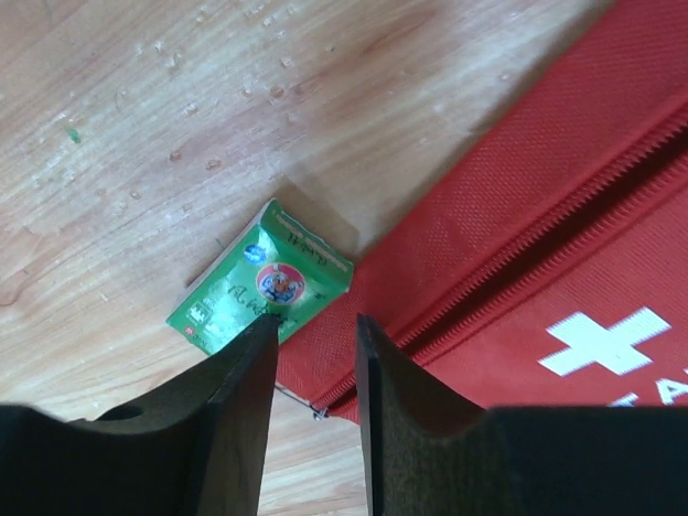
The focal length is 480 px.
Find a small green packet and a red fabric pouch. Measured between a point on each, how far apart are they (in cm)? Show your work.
Small green packet: at (278, 272), depth ~ 14.2 cm
Red fabric pouch: at (580, 280), depth ~ 12.7 cm
Gap in the image plane ~ 8.3 cm
Depth gap = 14.2 - 12.7 = 1.5 cm
Straight-line distance = sqrt(gap in the image plane**2 + depth gap**2) = sqrt(8.3**2 + 1.5**2) = 8.4 cm
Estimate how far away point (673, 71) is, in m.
0.10
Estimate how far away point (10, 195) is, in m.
0.16
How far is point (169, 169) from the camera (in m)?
0.15
